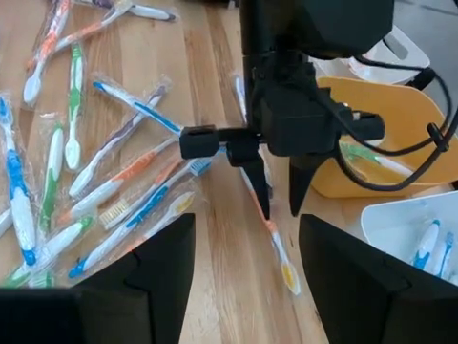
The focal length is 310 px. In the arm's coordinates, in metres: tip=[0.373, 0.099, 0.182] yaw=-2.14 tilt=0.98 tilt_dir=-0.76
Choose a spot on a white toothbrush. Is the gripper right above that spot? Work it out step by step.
White toothbrush: pixel (72, 146)
Where the gripper would land: (168, 317)
Error right in the image: about -0.113 m
Error up in the image: about 0.149 m
Image right, in the arm's axes = (cos(yaw), sin(yaw)) = (cos(-2.14), sin(-2.14)) = (-0.539, -0.842)
Image up, in the arm's axes = (-sin(yaw), cos(yaw)) = (0.842, -0.539)
Move = error right * image right + error up * image up = -0.113 * (-0.539, -0.842) + 0.149 * (0.842, -0.539) = (0.186, 0.015) m
Goal = tip + move = (0.373, 0.099) + (0.186, 0.015) = (0.559, 0.114) m
Distance to move = sqrt(0.186^2 + 0.015^2) = 0.187 m
Lined up (within 0.02 m)? 0.187 >= 0.02, so no
